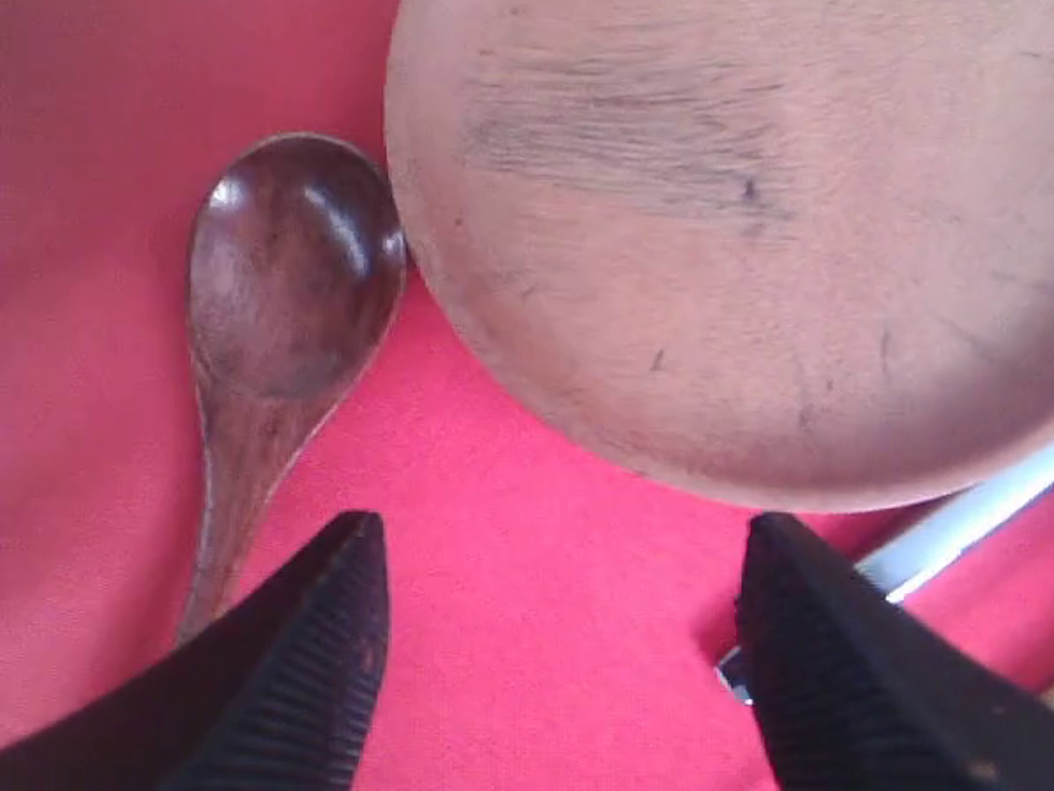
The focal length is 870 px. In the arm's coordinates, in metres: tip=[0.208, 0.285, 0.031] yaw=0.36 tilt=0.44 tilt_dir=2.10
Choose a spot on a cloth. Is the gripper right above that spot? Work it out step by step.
Cloth: at (511, 544)
Spot straight below the gripper: (583, 529)
Error right in the picture ≈ -0.014 m
Error up in the picture ≈ -0.002 m
Picture right, in the arm's axes = (cos(yaw), sin(yaw)) = (cos(0.36), sin(0.36)) = (0.936, 0.352)
Picture up, in the arm's axes = (-sin(yaw), cos(yaw)) = (-0.352, 0.936)
Move = error right × picture right + error up × picture up = -0.014 × (0.936, 0.352) + (-0.002) × (-0.352, 0.936) = (-0.012, -0.007) m
Goal = tip + move = (0.208, 0.285) + (-0.012, -0.007) = (0.196, 0.278) m
Length of the move = √((-0.012)² + (-0.007)²) = 0.014 m
Lined up (within 0.02 m)? 0.014 < 0.02, so yes
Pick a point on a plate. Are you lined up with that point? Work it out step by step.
Plate: at (760, 209)
Spot straight below the gripper: (583, 529)
Error right in the picture ≈ 0.033 m
Error up in the picture ≈ 0.062 m
Picture right, in the arm's axes = (cos(yaw), sin(yaw)) = (cos(0.36), sin(0.36)) = (0.936, 0.352)
Picture up, in the arm's axes = (-sin(yaw), cos(yaw)) = (-0.352, 0.936)
Move = error right × picture right + error up × picture up = 0.033 × (0.936, 0.352) + 0.062 × (-0.352, 0.936) = (0.009, 0.070) m
Goal = tip + move = (0.208, 0.285) + (0.009, 0.070) = (0.217, 0.355) m
Length of the move = √(0.009² + 0.070²) = 0.071 m
Lined up (within 0.02 m)? 0.071 ≥ 0.02, so no
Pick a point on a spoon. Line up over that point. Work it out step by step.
Spoon: at (281, 315)
Spot straight below the gripper: (583, 529)
Error right in the picture ≈ -0.058 m
Error up in the picture ≈ 0.040 m
Picture right, in the arm's axes = (cos(yaw), sin(yaw)) = (cos(0.36), sin(0.36)) = (0.936, 0.352)
Picture up, in the arm's axes = (-sin(yaw), cos(yaw)) = (-0.352, 0.936)
Move = error right × picture right + error up × picture up = -0.058 × (0.936, 0.352) + 0.040 × (-0.352, 0.936) = (-0.068, 0.017) m
Goal = tip + move = (0.208, 0.285) + (-0.068, 0.017) = (0.140, 0.302) m
Length of the move = √((-0.068)² + 0.017²) = 0.070 m
Lined up already (within 0.02 m)? 0.070 ≥ 0.02, so no
